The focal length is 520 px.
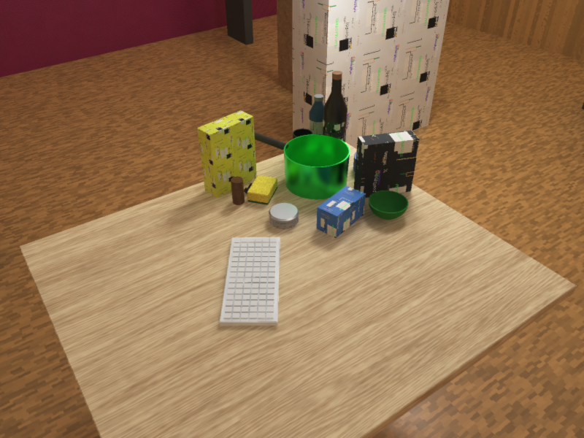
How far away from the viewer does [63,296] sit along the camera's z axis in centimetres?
124.1

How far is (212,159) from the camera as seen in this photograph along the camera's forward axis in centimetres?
148.7

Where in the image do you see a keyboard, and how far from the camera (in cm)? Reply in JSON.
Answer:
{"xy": [252, 282], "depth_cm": 125.6}

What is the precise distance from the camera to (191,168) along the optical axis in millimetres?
2910

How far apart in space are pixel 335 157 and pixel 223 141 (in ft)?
1.243

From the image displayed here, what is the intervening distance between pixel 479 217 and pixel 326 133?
4.002 ft

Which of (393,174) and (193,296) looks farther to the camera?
(393,174)

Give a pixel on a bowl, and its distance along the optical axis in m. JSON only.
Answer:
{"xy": [387, 204], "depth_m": 1.521}

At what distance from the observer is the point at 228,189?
1.587 meters

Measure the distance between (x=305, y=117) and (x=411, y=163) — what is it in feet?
4.790

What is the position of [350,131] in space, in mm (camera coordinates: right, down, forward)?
(326, -494, 2915)

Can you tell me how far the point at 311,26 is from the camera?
2571mm

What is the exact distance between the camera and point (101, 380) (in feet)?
3.452

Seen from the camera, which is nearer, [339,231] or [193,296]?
[193,296]

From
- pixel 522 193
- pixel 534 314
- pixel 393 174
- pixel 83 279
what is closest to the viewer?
pixel 534 314

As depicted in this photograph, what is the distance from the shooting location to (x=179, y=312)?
1200 millimetres

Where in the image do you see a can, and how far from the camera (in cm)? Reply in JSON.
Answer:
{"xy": [283, 215], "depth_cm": 143.7}

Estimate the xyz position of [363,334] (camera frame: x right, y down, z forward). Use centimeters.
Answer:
(15.7, 25.5, 114.4)

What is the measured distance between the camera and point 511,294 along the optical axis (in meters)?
1.239

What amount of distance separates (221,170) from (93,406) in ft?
2.470

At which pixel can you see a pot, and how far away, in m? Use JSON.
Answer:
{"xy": [313, 155], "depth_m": 1.688}
